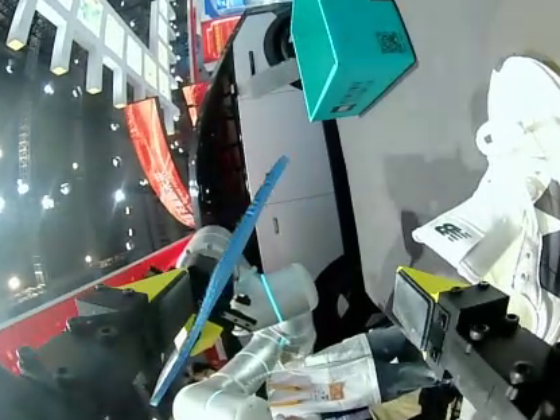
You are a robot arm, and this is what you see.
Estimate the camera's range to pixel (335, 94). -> 0.52 m
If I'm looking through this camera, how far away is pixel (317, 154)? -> 2.65 m
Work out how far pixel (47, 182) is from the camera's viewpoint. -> 3.93 m
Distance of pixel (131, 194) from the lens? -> 5.65 m
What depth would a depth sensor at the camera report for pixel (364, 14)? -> 0.37 m
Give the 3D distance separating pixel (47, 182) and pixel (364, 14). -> 5.64 m
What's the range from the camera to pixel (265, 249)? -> 2.72 m
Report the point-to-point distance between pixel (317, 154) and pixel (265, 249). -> 1.03 m
